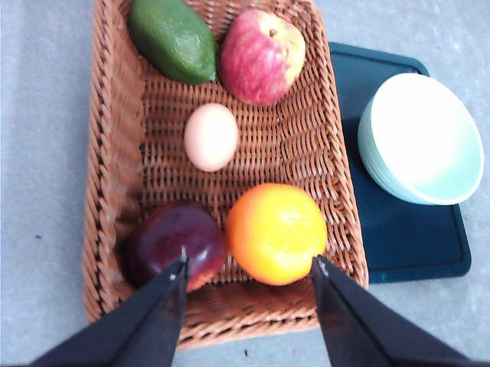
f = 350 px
Input: If this photo were mirrored left to right, would the green fruit located at (x=167, y=30) end up on the right half?
Output: yes
Input: If you were aiming the camera, would you swing it right or left to put the green fruit located at (x=167, y=30) dead centre?
Output: left
Input: If the photo is rotated 90 degrees clockwise, which ends up farther right: the tan oval egg located at (x=211, y=130) or the red-yellow apple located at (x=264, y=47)?
Output: the red-yellow apple
